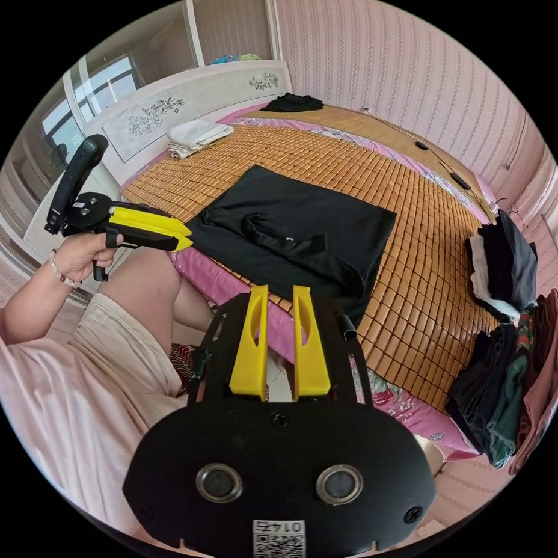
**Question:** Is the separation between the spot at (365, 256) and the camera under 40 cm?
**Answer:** yes

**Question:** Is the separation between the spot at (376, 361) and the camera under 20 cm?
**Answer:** no

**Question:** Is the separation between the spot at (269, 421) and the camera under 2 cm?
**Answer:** no

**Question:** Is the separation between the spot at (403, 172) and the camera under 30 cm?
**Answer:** no

